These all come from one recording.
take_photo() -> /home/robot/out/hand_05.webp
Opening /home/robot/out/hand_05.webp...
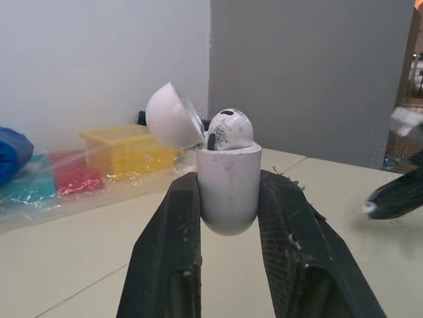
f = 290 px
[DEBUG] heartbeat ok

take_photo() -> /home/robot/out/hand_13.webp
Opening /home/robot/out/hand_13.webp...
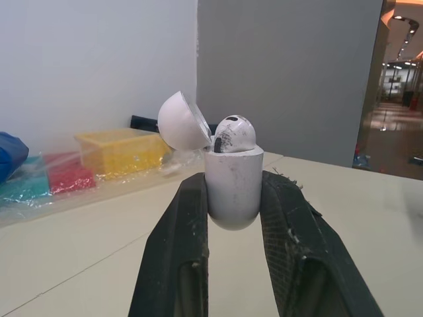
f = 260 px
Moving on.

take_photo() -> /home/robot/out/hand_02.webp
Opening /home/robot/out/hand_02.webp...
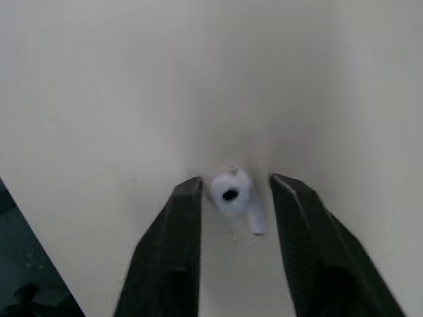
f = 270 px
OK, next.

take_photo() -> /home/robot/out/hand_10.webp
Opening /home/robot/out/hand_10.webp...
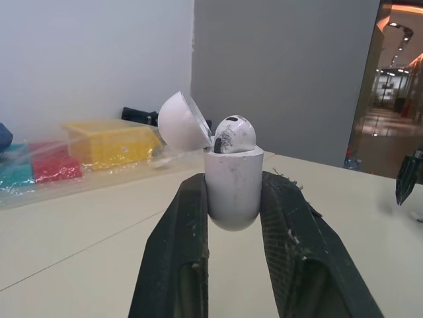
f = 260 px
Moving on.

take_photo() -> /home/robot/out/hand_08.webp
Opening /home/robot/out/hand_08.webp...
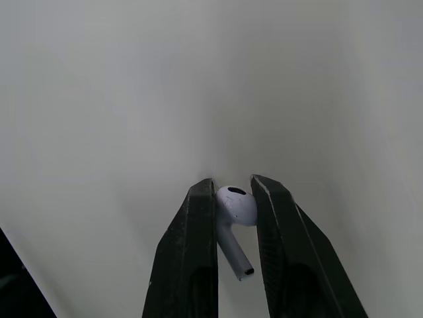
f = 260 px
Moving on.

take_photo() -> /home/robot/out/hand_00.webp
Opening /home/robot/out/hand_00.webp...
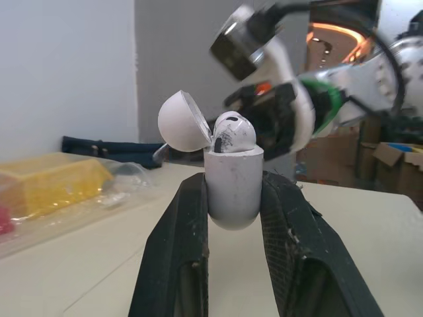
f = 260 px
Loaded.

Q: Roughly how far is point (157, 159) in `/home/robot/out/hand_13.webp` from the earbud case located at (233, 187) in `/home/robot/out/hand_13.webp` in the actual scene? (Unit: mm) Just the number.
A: 524
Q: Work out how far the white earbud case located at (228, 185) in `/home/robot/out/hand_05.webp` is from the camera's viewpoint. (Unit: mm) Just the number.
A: 82
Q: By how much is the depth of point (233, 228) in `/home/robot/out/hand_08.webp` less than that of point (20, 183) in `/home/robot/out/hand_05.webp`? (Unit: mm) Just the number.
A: 312
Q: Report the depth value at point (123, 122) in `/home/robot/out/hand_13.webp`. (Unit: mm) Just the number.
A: 739
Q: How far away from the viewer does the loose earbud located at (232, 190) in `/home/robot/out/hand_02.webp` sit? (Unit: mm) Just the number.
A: 100
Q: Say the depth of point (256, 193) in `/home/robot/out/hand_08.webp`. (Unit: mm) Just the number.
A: 90
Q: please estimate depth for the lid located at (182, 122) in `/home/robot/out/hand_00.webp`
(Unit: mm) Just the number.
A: 87
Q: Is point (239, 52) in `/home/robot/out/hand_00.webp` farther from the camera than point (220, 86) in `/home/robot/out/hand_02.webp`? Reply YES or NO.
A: YES
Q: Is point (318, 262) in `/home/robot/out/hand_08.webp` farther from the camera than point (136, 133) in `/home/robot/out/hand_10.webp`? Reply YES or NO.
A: NO
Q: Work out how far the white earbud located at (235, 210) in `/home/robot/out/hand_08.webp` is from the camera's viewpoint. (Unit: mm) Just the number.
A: 85
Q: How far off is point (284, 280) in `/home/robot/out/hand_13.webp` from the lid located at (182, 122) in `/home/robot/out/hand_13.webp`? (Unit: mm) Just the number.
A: 55
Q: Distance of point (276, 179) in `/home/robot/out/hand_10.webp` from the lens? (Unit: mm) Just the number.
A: 85
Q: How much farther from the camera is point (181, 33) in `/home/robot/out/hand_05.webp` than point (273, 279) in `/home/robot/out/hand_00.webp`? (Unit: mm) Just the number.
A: 781
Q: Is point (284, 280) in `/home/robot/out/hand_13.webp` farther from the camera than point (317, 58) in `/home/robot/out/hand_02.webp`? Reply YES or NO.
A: NO
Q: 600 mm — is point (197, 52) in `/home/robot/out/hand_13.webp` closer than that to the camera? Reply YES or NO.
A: NO
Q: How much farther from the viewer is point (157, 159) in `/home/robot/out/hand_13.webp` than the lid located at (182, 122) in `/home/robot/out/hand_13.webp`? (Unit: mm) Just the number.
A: 506
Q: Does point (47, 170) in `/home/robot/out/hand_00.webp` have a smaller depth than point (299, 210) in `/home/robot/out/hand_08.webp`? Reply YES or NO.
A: NO
